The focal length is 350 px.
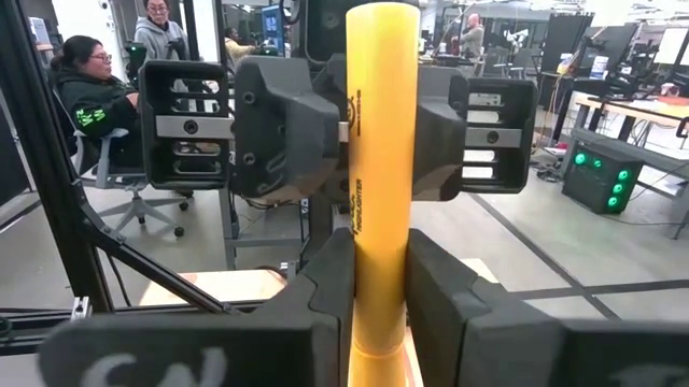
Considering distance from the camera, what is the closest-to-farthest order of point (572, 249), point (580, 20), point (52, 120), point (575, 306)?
point (52, 120) → point (575, 306) → point (572, 249) → point (580, 20)

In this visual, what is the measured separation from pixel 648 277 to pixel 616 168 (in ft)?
3.13

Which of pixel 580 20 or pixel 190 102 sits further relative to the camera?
pixel 580 20

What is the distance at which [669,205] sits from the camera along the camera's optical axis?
300.8cm

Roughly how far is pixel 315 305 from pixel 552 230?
9.717ft

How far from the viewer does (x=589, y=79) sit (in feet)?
10.80

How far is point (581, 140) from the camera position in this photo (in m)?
3.13

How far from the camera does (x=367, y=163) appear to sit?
87mm

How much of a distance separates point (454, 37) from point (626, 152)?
103.61 inches

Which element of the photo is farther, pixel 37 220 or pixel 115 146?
pixel 37 220

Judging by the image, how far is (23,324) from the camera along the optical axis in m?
0.58

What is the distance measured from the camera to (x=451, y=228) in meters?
2.54

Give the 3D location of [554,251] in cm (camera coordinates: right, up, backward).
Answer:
(141.2, -39.8, -231.4)

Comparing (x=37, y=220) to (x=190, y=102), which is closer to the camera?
(x=190, y=102)

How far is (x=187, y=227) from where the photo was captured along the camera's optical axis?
2.33 meters

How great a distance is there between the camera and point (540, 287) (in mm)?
1971

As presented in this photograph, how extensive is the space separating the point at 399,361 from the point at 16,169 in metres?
3.50

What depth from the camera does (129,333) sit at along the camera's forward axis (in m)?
0.03

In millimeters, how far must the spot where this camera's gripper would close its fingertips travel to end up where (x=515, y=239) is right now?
2634

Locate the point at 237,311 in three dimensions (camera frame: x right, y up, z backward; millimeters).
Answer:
(-181, -207, -603)

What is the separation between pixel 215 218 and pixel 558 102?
370.3 cm

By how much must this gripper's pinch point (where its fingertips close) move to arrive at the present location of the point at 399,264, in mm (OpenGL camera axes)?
(5, -1, 15)

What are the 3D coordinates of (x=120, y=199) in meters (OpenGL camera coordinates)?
(-1.652, -0.062, -2.592)

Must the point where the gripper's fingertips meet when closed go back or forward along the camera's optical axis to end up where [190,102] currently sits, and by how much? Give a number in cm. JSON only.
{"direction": "forward", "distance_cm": 7.0}

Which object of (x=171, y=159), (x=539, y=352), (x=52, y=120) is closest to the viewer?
(x=539, y=352)

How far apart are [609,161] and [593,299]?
138.0 cm

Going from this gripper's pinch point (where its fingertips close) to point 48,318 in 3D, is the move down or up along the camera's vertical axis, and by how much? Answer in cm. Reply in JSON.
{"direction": "down", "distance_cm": 19.9}
